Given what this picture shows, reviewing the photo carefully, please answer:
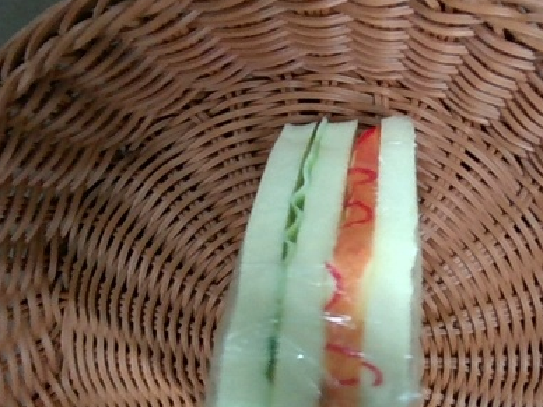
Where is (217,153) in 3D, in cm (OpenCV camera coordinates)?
(-2.0, -1.9, 21.6)

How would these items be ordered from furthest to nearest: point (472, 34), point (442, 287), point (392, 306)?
1. point (442, 287)
2. point (472, 34)
3. point (392, 306)

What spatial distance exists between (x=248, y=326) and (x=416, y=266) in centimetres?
5.0

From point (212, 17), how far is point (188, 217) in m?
0.078

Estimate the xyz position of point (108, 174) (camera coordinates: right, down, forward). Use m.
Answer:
(-0.062, -0.011, 0.220)

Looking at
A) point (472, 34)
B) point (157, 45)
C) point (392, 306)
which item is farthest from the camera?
point (157, 45)

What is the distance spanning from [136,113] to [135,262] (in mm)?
60

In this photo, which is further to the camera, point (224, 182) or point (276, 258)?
point (224, 182)

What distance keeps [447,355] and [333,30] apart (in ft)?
0.442

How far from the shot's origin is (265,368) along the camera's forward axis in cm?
14.1

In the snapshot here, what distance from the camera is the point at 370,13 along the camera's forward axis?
0.579 ft

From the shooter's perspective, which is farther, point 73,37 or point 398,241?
point 73,37

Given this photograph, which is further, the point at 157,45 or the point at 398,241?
the point at 157,45

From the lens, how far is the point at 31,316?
0.229 metres

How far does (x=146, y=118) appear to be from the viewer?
210mm

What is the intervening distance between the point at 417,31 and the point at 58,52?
0.114 metres

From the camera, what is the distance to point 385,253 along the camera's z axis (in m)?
0.149

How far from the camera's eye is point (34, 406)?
0.232m

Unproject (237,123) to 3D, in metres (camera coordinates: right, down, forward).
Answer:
(-0.012, -0.030, 0.210)

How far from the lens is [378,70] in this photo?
0.193 metres

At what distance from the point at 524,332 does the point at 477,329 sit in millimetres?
19

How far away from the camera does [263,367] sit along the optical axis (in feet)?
0.464

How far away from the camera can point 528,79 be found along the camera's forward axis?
0.171m
